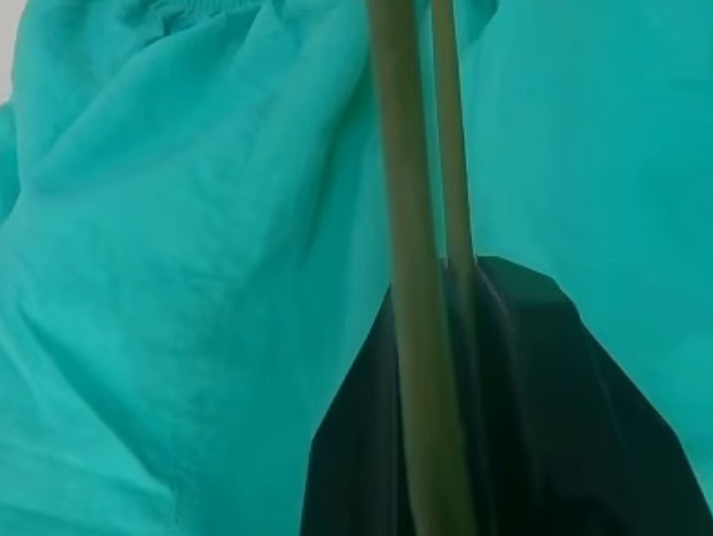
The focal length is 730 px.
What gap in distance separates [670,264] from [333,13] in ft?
0.36

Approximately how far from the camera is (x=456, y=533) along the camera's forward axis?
65 mm

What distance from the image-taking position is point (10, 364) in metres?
0.18

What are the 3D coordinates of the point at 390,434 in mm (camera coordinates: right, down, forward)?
(3, 15, 66)

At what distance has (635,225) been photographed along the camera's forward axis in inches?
6.71

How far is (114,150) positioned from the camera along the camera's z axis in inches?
7.79

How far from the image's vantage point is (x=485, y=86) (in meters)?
0.18

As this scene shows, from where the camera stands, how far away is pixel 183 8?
242mm

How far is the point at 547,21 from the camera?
0.19 meters

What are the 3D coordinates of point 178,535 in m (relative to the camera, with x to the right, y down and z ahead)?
(-0.040, 0.061, 0.171)

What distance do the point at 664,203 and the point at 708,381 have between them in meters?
0.04

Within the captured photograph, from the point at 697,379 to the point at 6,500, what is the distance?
0.524ft

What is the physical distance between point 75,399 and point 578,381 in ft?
0.47

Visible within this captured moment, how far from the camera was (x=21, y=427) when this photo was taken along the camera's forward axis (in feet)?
0.58

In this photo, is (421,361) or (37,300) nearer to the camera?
(421,361)

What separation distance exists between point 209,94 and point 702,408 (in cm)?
15.1

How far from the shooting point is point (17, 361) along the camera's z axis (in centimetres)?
18.0

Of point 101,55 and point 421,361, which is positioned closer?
point 421,361

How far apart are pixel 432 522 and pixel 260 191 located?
0.426 feet

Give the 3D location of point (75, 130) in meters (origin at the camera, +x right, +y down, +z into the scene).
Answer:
(-0.075, -0.037, 0.198)
